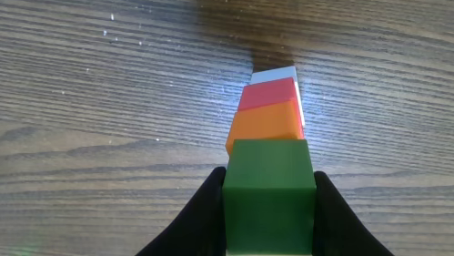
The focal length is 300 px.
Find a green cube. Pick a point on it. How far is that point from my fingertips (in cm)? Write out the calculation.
Where the fingertips would meet: at (268, 186), depth: about 9.9 cm
Green cube: at (270, 183), depth: about 8.3 cm
Ahead = object depth - fingertip depth = 8.3 - 9.9 = -1.6 cm
Right of the fingertips: about 0.0 cm
Down from the fingertips: about -0.6 cm
Straight-line distance = sqrt(ahead^2 + right^2 + down^2) = sqrt((-1.6)^2 + 0.0^2 + (-0.6)^2) = 1.7 cm
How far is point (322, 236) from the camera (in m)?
0.077
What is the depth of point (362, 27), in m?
0.164
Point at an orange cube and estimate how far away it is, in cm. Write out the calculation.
Position in the image: (270, 122)
Edges: (229, 133), (298, 119)
Apparent size = sqrt((298 - 229)^2 + (133 - 119)^2) = 70 px
Physical size: about 2.7 cm
Distance = focal length * physical size / apparent size = 300 * 2.7 / 70 = 11.6 cm
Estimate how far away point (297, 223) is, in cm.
8.3
